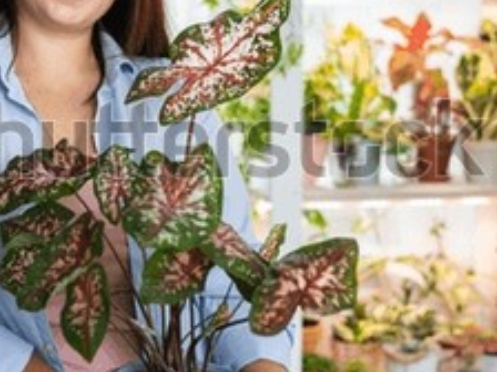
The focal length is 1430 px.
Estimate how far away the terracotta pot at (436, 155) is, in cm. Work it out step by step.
Edge pixels: (436, 134), (436, 182)
Real size ≈ 11.7 cm
Size in the image = 182 - 134 = 48 px
Distance from the camera = focal length · real size / size in the image = 1430 · 11.7 / 48 = 348.6 cm
